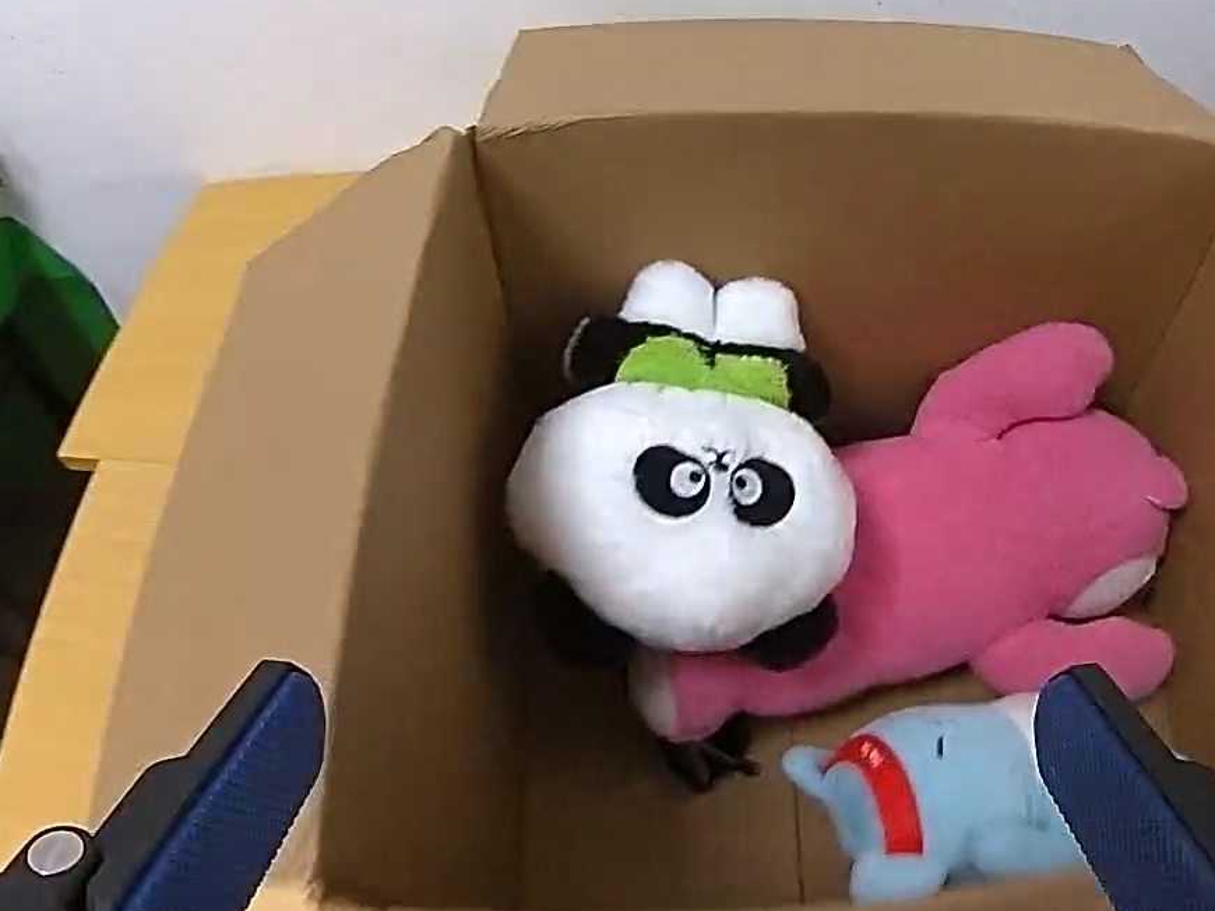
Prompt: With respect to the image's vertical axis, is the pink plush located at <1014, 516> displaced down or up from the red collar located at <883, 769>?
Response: Up.

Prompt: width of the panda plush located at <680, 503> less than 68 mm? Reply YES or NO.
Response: NO.

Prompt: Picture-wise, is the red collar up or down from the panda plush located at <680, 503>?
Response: Down.

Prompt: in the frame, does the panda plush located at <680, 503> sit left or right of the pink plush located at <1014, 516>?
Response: Left.

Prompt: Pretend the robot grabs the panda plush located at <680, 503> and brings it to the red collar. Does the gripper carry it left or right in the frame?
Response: Right.

